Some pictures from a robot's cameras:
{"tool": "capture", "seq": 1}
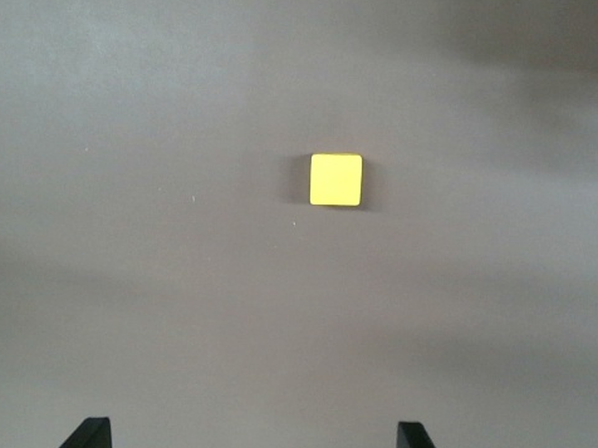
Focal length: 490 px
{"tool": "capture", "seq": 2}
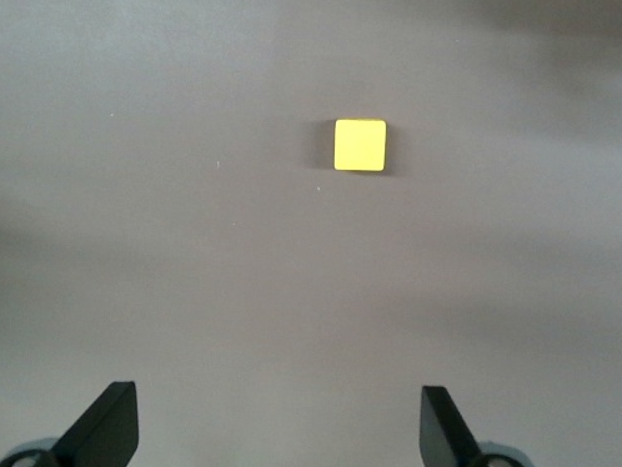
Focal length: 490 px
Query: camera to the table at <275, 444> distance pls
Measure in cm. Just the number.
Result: 63.7
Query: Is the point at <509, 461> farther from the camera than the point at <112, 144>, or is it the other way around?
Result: point at <112, 144>
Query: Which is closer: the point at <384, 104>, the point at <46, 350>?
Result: point at <384, 104>
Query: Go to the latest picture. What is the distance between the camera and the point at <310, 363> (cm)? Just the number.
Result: 60.2
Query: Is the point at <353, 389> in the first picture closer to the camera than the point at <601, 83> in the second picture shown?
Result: Nope
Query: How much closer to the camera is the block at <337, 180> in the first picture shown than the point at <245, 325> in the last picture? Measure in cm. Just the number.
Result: 11.3
